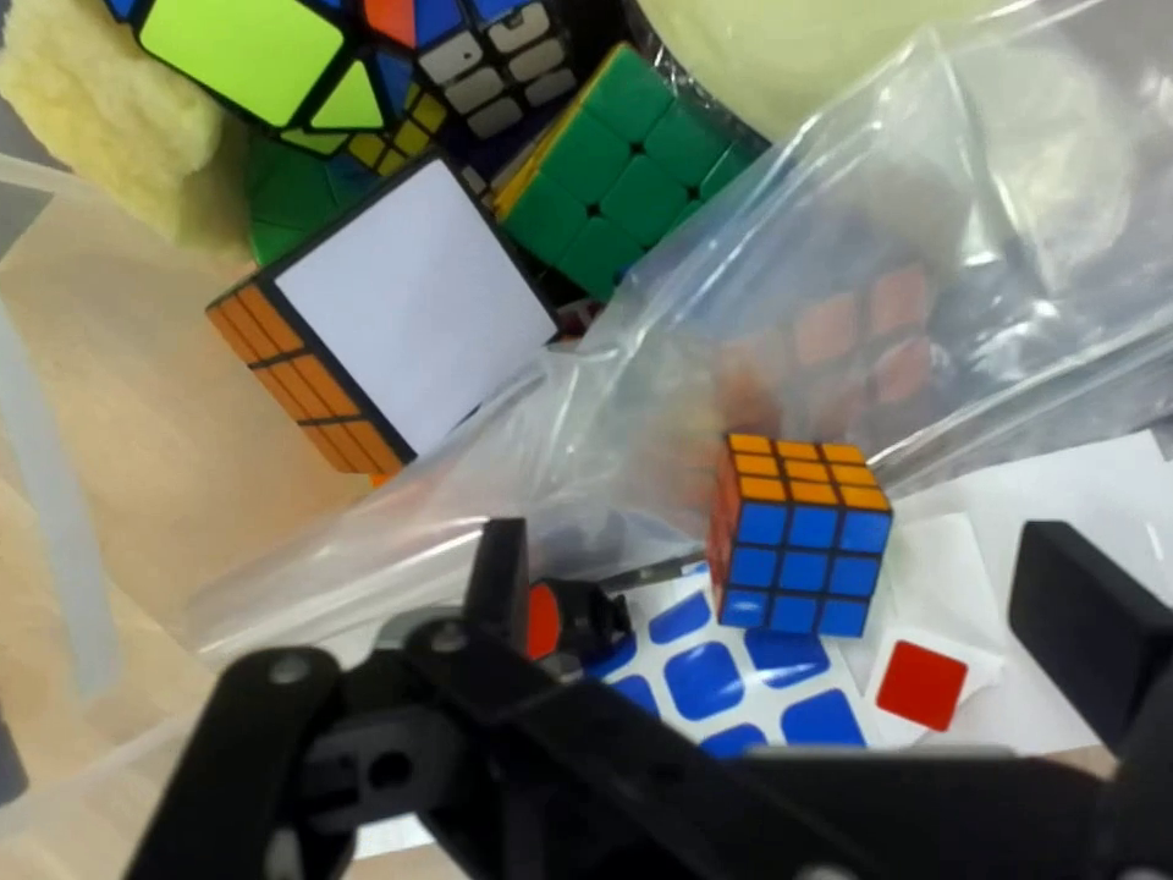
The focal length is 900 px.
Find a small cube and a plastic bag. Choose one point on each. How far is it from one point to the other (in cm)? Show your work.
Small cube: pixel (799, 517), depth ≈ 17.0 cm
Plastic bag: pixel (1081, 199), depth ≈ 18.2 cm
Difference in the image plane ≈ 8.7 cm
Depth difference = 18.2 - 17.0 = 1.2 cm
Distance = √(difference in the image plane² + depth difference²) = √(8.7² + 1.2²) = 8.8 cm
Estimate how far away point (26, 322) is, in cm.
20.7
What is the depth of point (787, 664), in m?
0.191
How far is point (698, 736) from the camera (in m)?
0.189
